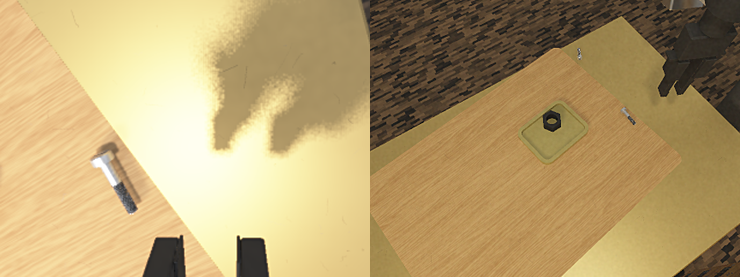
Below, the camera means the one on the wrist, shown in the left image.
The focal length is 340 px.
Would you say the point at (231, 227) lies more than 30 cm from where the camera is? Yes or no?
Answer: no
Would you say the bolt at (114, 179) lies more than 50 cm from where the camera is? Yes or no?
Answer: no
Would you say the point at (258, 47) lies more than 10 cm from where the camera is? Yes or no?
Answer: yes
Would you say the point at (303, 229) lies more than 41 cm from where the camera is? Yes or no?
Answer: no
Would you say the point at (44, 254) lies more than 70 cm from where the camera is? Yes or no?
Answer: no
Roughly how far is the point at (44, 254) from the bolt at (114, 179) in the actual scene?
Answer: 103 mm
